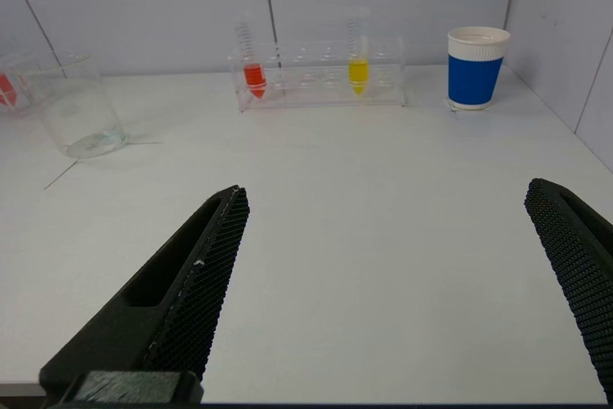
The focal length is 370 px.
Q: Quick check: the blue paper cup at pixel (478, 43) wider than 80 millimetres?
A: no
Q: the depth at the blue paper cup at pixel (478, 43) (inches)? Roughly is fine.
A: 17
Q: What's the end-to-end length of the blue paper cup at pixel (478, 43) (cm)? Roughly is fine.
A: 11
